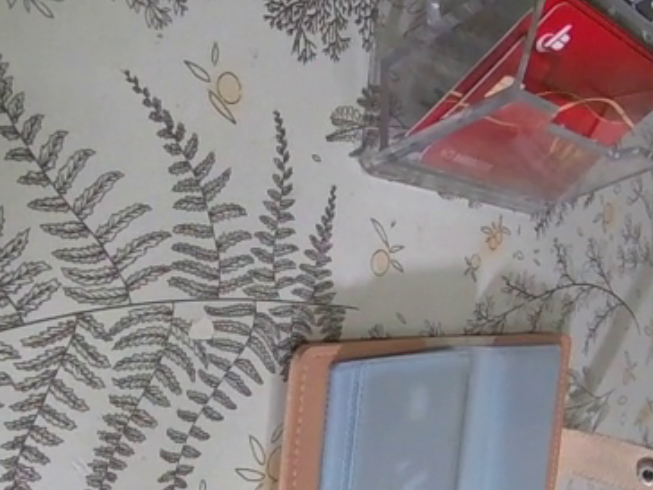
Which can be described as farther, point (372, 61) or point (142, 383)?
point (372, 61)

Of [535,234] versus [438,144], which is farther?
[535,234]

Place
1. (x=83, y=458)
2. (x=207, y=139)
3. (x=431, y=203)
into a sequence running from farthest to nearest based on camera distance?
1. (x=431, y=203)
2. (x=207, y=139)
3. (x=83, y=458)

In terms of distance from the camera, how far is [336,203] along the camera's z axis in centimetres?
20.0

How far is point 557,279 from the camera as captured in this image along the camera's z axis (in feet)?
0.982

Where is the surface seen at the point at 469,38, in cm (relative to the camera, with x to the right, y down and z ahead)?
(3.7, -5.3, 19.2)

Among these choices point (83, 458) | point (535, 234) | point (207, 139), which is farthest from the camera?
point (535, 234)

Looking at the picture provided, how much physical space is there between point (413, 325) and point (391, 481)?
5.1cm

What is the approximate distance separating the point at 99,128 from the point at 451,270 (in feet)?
0.447

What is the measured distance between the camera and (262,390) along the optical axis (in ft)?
0.600

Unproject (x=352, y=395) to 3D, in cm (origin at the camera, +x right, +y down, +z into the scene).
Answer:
(0.7, 4.2, 19.4)

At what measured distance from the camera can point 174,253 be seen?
0.528ft

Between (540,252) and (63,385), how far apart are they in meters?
0.204

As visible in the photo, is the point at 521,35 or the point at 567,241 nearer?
the point at 521,35

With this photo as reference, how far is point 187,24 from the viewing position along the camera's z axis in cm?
16.1

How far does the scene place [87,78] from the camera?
14.3 cm

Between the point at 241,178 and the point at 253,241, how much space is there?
0.64 inches

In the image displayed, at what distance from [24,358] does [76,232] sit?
28mm

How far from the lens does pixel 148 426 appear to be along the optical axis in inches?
6.19

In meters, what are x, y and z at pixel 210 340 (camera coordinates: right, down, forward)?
(-0.029, 0.023, 0.169)

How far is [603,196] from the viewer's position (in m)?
0.326

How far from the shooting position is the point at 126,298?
152 mm

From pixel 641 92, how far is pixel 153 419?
18.4 cm
